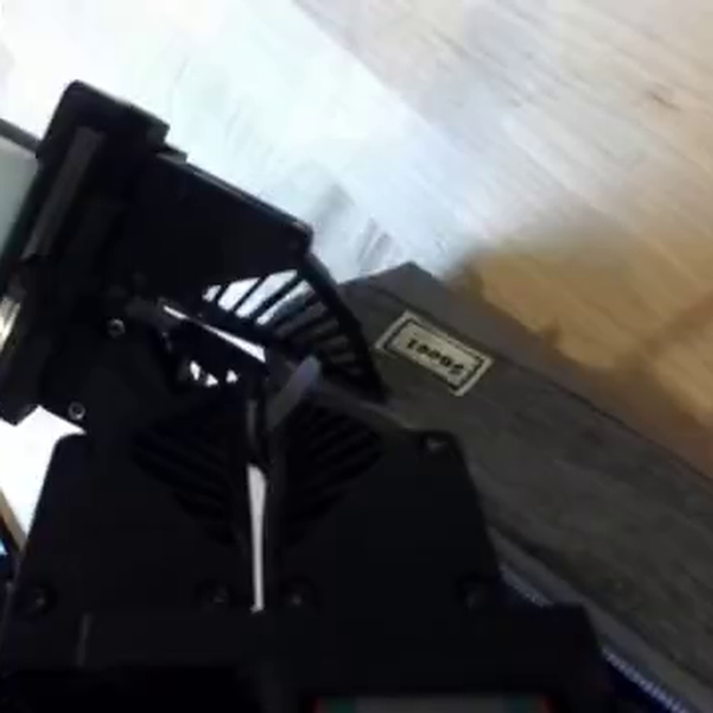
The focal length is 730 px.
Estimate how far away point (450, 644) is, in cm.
9.7
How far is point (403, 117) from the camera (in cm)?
31.5
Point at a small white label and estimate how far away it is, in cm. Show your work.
Position in the image: (428, 355)
Endpoints: (386, 326), (477, 379)
Span in pixels = √((477 − 386)² + (379 − 326)²) = 105 px
Real span ≈ 3.5 cm
Distance from the camera = focal length × real span / span in pixels = 730 × 3.5 / 105 = 24.3 cm
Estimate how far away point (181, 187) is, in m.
0.189
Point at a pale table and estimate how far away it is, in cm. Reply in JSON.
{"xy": [599, 137], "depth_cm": 26.7}
